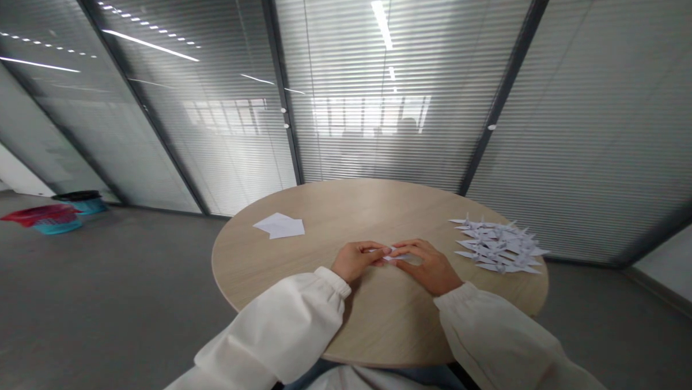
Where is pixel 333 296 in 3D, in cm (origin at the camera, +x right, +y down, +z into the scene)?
(-1.7, 18.4, 24.7)

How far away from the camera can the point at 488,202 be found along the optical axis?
1.06m

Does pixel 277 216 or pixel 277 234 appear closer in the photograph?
pixel 277 234

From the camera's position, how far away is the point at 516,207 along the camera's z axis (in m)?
1.05

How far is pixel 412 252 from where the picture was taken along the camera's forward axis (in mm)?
307

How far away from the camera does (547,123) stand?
0.88 metres

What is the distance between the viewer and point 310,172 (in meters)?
1.35

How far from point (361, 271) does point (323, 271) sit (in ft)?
0.19

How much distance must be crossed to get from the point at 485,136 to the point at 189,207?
269.8cm

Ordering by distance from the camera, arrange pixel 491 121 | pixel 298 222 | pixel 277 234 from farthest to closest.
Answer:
1. pixel 491 121
2. pixel 298 222
3. pixel 277 234

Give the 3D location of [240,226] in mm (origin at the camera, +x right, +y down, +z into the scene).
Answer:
(-297, 117, 529)

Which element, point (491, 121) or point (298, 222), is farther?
point (491, 121)

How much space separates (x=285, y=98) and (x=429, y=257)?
4.134 feet

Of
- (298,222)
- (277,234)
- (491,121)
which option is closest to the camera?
(277,234)

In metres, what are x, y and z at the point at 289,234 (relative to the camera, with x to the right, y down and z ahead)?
(-0.147, 0.137, 0.488)

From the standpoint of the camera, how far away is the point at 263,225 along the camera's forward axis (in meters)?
0.53

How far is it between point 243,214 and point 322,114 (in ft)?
26.18

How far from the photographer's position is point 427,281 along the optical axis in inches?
10.71

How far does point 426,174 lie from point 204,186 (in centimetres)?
206.4

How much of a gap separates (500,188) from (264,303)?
4.200 feet

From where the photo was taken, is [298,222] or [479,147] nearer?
[298,222]

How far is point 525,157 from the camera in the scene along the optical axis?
0.94 meters

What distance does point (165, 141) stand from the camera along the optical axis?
157.4cm
